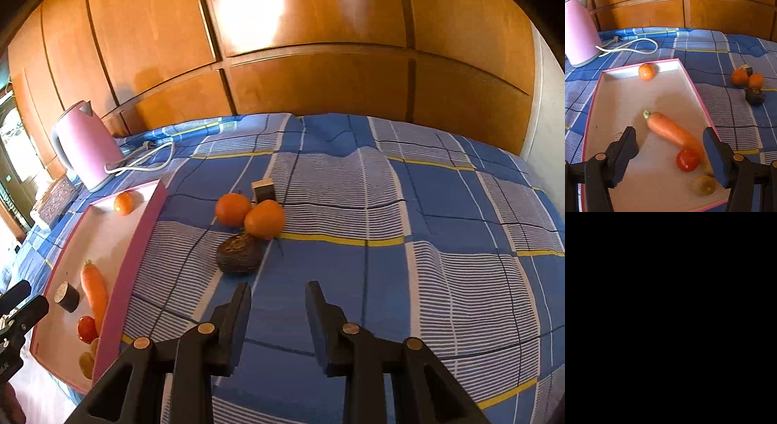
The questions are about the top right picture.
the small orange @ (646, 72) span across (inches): 1.4
